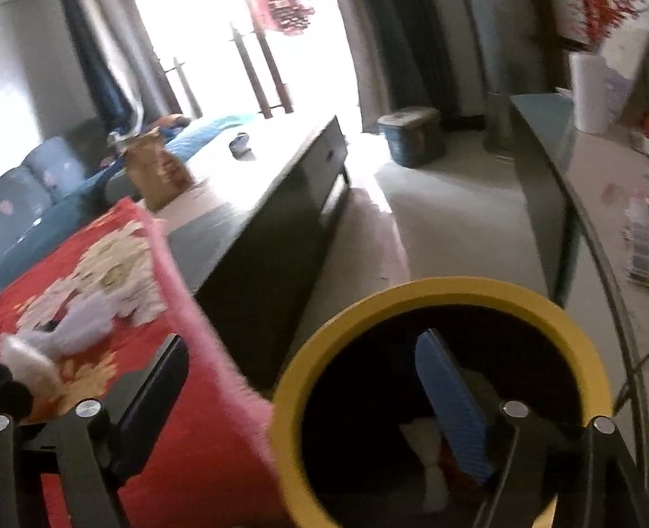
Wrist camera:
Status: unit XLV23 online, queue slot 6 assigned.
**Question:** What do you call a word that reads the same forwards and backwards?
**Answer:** A palindrome

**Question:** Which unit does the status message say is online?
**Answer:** XLV23

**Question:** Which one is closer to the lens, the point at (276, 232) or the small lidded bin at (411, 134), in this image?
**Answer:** the point at (276, 232)

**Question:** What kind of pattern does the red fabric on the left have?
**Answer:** It has large pale, cream-coloured floral shapes on a red background.

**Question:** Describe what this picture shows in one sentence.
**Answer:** Two black grippers are in the foreground of a living room, one over a yellow-rimmed dark container and the other by a red fabric-covered surface, with a table, a sofa and a bright window behind.

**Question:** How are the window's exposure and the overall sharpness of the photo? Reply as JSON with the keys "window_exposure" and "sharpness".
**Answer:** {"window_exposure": "overexposed", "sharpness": "somewhat soft"}

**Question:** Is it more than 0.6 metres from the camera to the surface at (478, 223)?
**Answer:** yes

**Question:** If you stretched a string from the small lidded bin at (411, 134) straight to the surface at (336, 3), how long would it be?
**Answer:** 0.84 metres

